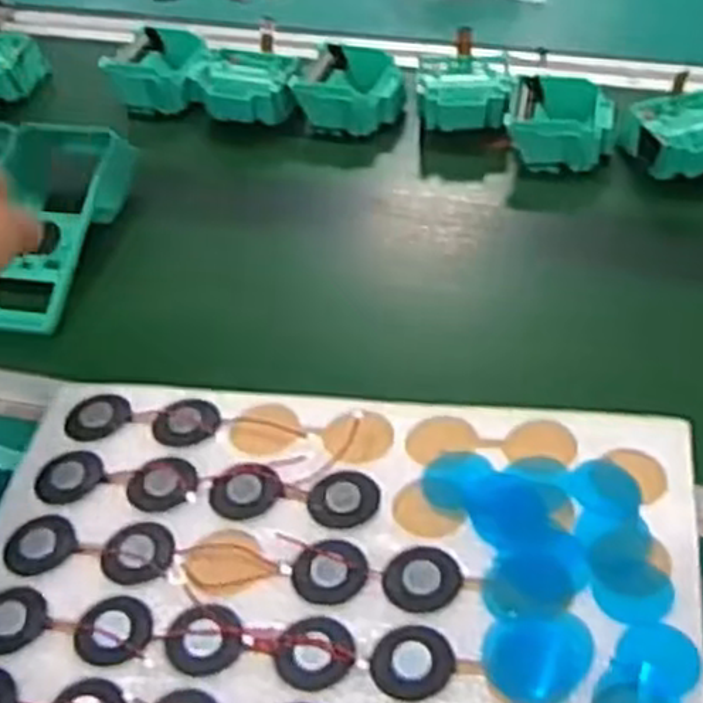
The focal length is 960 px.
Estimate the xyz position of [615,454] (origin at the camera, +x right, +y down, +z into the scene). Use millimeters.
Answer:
(127, 50, 456)

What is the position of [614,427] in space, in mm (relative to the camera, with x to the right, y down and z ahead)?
(131, 38, 471)

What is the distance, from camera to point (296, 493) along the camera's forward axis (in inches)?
17.99

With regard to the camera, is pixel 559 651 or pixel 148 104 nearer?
pixel 559 651

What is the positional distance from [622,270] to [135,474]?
47.2cm

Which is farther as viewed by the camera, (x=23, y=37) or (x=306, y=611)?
(x=23, y=37)

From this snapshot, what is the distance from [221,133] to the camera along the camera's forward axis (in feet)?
2.836

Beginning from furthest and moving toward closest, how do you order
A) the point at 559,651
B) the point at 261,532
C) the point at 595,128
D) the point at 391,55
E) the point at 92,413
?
1. the point at 391,55
2. the point at 595,128
3. the point at 92,413
4. the point at 261,532
5. the point at 559,651

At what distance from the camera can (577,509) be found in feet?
1.418

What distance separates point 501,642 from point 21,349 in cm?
40.7

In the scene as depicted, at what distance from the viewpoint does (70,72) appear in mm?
903

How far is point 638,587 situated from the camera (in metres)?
0.403

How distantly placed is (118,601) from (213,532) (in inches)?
2.06

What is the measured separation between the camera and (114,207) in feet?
2.460

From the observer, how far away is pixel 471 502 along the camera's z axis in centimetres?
43.9

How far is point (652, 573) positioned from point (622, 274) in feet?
1.403

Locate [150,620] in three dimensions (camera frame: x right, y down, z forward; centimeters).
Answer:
(-8.8, 11.8, 41.7)

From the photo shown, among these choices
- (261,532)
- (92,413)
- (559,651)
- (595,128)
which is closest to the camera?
(559,651)

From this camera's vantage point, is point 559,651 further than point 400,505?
No

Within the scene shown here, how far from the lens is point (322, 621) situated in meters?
0.406

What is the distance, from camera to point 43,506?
0.469 m

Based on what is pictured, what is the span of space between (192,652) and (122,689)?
0.032m

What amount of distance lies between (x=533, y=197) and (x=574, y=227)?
41mm
